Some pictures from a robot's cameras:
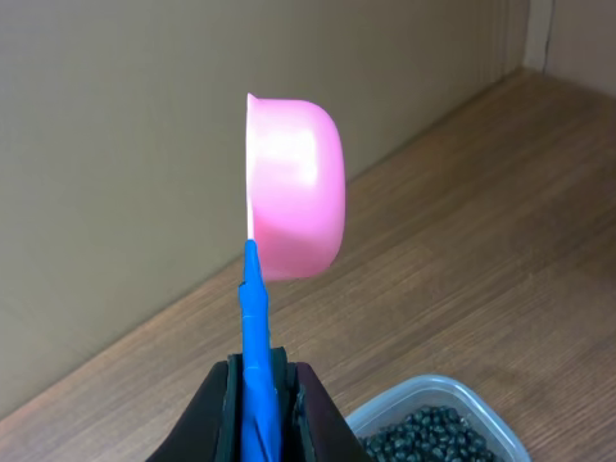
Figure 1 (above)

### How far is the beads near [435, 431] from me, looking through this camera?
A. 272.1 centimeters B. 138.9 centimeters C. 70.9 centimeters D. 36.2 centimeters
D

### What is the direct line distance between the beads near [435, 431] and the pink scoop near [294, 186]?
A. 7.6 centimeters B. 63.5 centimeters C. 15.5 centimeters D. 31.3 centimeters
D

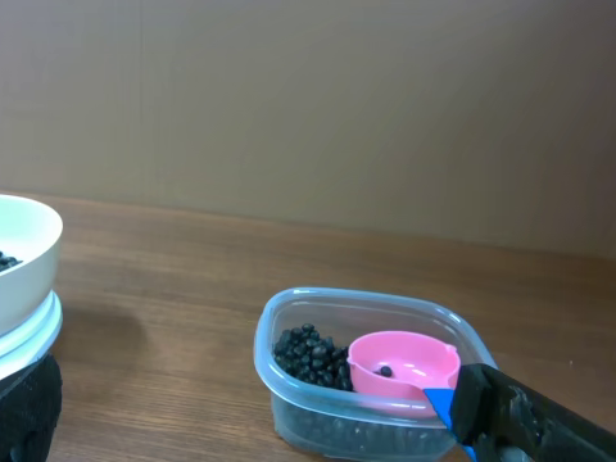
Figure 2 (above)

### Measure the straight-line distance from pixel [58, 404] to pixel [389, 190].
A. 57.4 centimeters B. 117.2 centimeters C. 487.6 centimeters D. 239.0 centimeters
A

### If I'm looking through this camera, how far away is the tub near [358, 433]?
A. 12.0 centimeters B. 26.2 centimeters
B

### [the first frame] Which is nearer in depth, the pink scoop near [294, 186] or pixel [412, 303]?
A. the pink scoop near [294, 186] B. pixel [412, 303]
A

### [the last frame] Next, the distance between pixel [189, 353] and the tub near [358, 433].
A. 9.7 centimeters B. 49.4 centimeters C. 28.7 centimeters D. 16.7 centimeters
D

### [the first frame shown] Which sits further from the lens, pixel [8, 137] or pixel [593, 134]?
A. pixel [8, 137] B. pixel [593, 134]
B

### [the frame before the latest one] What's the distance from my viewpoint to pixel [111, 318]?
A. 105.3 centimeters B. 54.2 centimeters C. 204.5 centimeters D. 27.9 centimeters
B

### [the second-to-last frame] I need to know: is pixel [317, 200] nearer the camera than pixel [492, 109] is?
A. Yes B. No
A

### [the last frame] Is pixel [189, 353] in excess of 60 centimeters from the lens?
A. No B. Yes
A

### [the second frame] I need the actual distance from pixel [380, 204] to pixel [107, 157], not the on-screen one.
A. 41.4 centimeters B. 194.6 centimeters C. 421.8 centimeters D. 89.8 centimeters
A

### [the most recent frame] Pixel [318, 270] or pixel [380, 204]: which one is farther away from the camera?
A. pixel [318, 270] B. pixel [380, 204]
B

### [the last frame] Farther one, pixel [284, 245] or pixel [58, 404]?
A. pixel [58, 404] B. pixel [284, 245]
B

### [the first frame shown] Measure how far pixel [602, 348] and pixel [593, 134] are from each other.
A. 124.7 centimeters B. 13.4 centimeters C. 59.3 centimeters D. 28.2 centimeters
D

